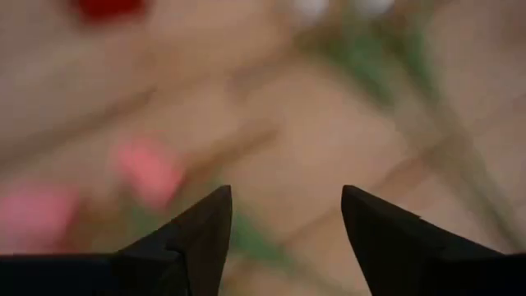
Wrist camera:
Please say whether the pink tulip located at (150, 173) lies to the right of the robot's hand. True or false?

false

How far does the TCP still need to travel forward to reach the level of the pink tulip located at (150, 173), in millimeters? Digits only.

81

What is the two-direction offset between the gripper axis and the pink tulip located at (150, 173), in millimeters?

left: 94, then down: 27

